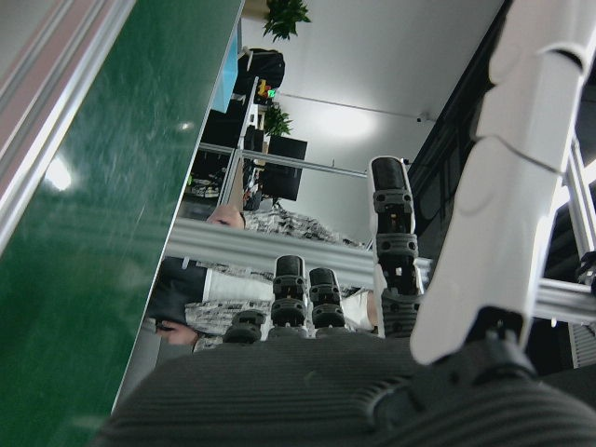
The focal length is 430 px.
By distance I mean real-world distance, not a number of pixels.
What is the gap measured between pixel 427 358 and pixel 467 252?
0.065 ft

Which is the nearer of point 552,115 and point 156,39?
point 552,115

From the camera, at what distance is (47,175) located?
230mm

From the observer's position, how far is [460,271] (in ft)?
0.25

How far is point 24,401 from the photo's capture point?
0.24 metres

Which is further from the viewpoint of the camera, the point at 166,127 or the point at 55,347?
the point at 166,127

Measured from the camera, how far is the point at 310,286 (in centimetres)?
25.9

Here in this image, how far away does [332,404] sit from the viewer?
0.07 metres

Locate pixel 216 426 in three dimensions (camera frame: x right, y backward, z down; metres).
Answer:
(-0.014, -0.071, 0.033)

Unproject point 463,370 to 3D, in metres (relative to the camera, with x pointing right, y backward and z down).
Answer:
(0.026, -0.068, 0.023)

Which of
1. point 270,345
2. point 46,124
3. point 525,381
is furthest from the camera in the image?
point 46,124

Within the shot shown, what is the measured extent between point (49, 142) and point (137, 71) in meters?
0.11

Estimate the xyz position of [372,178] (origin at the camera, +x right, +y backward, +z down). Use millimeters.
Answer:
(34, -200, -22)

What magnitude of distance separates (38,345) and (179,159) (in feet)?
0.81

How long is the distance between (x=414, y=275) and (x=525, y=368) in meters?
0.11

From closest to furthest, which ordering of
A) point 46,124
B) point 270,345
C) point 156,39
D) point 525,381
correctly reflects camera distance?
point 525,381 < point 270,345 < point 46,124 < point 156,39

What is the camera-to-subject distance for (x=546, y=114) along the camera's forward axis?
0.07 metres

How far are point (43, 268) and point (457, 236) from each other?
232mm

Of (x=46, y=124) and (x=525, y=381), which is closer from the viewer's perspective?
(x=525, y=381)

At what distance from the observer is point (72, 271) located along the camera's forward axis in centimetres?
26.3

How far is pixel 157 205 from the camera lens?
402mm

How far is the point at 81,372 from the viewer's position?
29.7 cm
